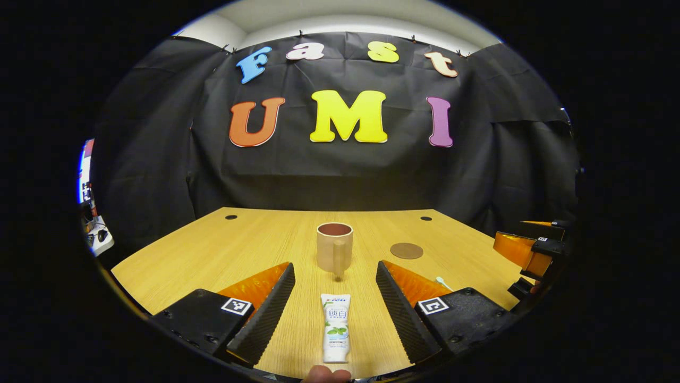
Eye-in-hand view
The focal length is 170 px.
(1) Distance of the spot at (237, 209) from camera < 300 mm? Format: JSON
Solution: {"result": false}
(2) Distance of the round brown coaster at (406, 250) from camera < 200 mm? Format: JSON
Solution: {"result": false}
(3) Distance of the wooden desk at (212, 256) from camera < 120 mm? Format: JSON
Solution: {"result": false}
